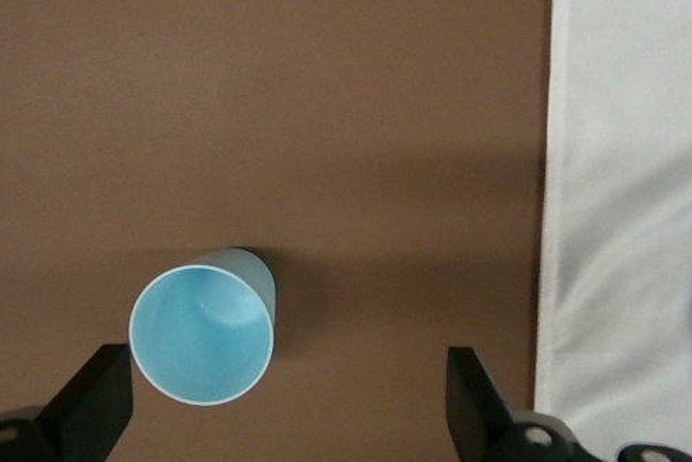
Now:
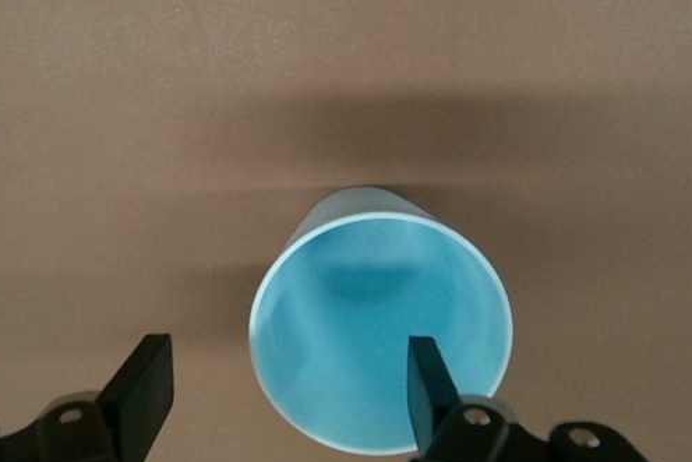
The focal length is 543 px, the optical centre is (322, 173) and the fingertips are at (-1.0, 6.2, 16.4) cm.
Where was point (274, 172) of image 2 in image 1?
[180, 236]
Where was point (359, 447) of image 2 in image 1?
[193, 399]
